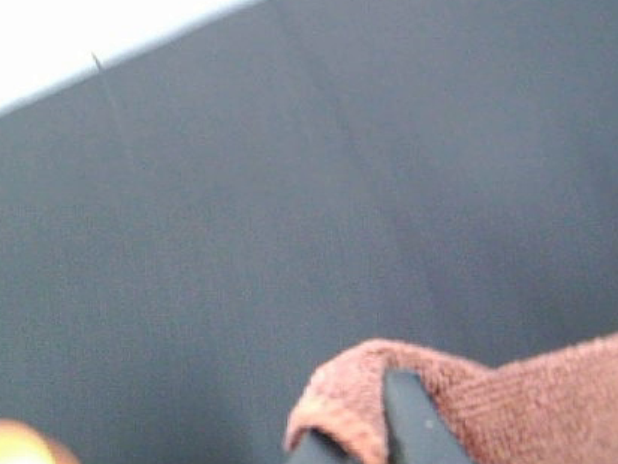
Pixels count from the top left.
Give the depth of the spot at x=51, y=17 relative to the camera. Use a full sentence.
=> The distance between the camera and the spot at x=51, y=17 comes out to 88.2 cm.
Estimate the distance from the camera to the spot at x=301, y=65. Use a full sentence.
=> Relative to the camera, the spot at x=301, y=65 sits at a depth of 78.0 cm.
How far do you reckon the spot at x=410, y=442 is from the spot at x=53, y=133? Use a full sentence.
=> distance from the spot at x=410, y=442 to the spot at x=53, y=133 is roughly 82.7 cm
